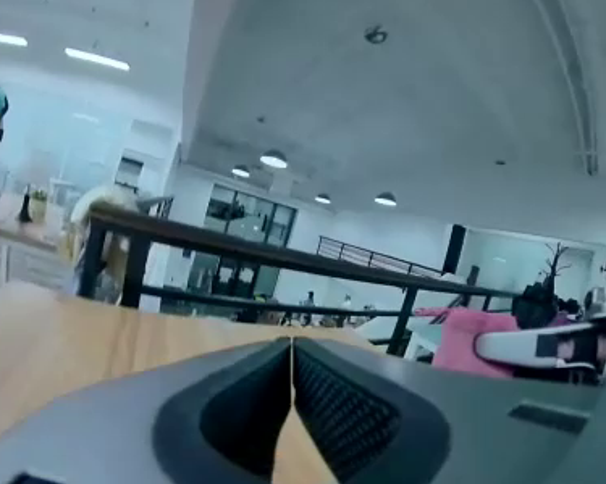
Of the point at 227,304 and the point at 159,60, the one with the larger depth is the point at 159,60.
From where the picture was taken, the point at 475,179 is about 4.34 m away.
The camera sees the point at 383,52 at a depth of 2.42 m.
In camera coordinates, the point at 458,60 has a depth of 2.17 m.
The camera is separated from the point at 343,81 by 3.17 m.
